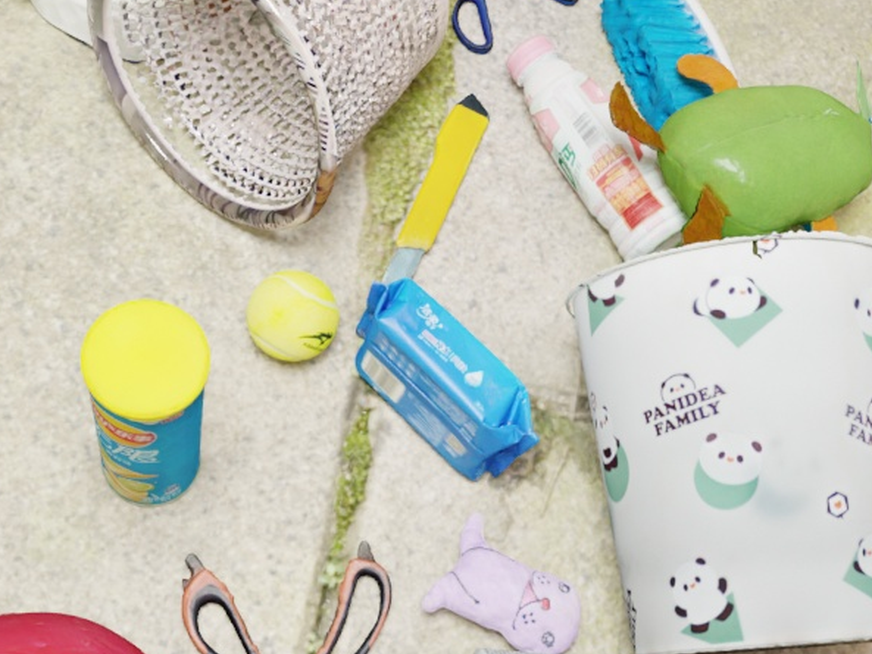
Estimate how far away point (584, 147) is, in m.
1.019
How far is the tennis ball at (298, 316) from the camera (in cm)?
96.1
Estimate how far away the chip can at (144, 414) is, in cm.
84.4
